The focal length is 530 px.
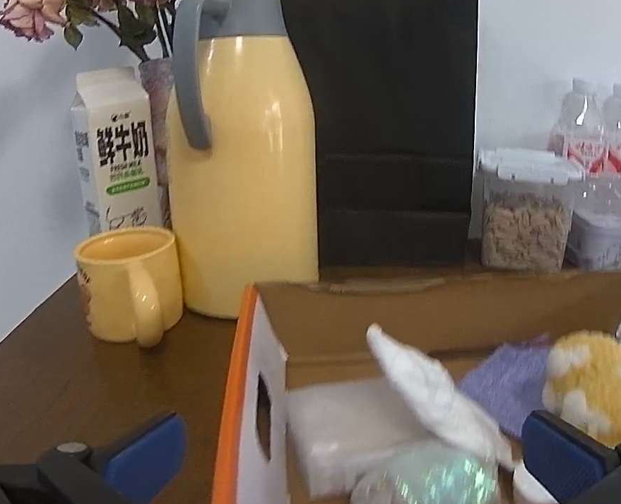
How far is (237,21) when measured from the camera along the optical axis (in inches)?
16.32

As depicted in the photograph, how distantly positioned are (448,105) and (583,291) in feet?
0.81

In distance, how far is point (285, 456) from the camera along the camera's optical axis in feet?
0.96

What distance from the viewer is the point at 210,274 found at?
46.7 cm

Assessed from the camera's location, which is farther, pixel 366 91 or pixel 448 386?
pixel 366 91

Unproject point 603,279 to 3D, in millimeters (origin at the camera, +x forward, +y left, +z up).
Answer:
(385, -239, -20)

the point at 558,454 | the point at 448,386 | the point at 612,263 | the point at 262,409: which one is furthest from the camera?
the point at 612,263

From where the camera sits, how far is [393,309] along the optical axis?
0.39 meters

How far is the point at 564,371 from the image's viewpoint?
270 mm

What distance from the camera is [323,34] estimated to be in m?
0.54

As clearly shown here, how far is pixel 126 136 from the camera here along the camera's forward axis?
0.53 metres

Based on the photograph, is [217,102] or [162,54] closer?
[217,102]

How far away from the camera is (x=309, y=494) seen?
0.860 ft

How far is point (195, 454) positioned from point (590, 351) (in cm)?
24.6

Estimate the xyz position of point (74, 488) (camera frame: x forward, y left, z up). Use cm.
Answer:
(7.6, 4.1, -3.9)

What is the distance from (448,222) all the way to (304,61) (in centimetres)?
23.9

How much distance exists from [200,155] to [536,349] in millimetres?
313

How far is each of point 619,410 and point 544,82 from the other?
1.703 ft

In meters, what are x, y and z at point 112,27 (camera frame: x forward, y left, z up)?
(0.522, 0.223, 0.251)

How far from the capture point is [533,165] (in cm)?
52.6

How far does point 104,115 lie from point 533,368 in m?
0.46

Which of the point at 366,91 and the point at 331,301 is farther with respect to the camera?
the point at 366,91

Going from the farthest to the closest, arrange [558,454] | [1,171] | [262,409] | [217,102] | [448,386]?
[1,171] > [217,102] > [262,409] > [448,386] > [558,454]
